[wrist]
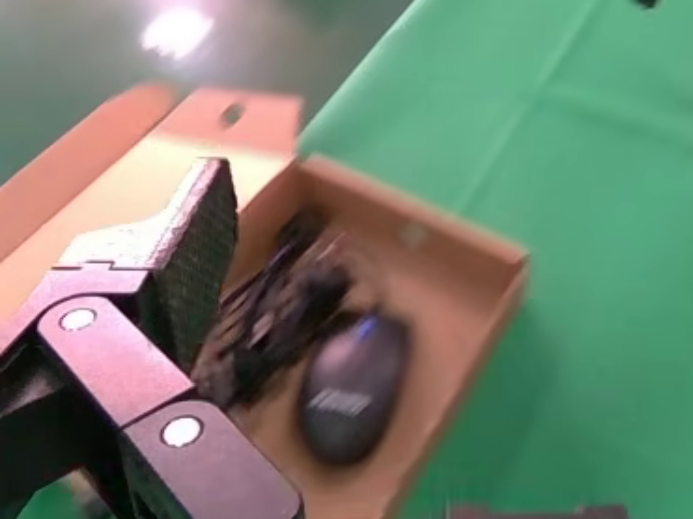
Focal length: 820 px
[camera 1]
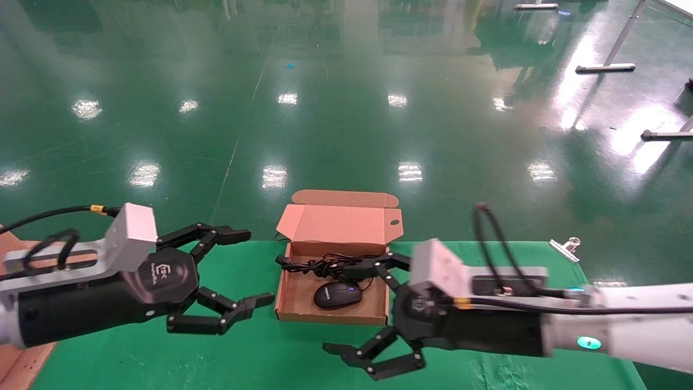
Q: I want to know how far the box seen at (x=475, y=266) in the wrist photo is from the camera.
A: 547 mm.
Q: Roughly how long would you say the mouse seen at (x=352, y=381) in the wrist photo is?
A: 94 mm.
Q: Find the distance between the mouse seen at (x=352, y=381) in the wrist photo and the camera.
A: 481 mm.
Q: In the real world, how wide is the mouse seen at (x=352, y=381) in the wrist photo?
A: 56 mm.
